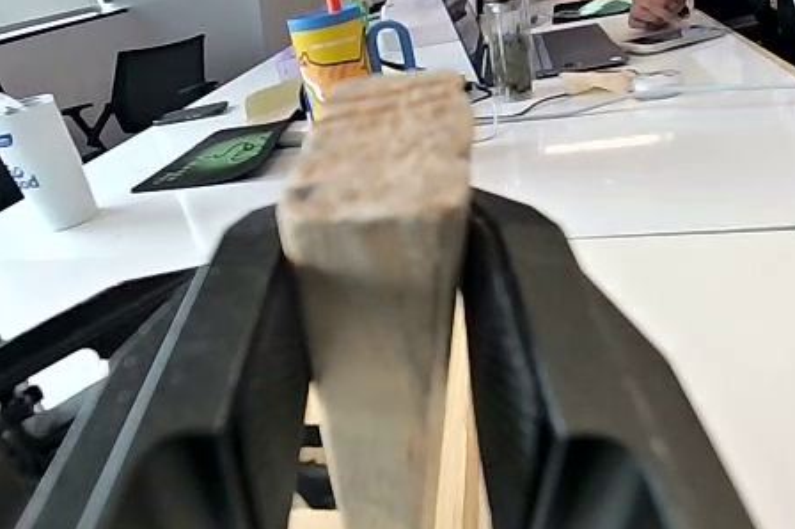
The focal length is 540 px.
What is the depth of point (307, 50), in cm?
58.2
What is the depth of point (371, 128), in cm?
8.2
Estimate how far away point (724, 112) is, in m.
0.54
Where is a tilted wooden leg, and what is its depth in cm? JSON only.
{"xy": [377, 254], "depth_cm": 7.2}
